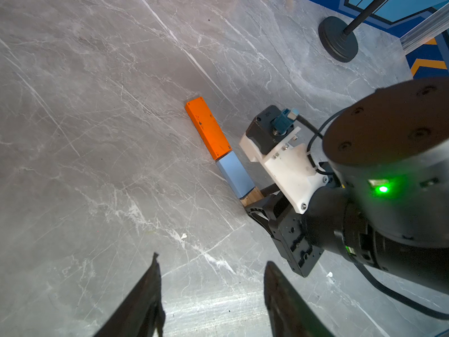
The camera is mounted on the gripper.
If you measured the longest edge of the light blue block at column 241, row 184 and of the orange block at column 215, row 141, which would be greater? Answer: orange block
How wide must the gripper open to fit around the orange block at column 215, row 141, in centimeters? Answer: 3.1
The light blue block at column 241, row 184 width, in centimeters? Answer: 3.1
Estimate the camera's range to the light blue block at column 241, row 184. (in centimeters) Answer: 27.4
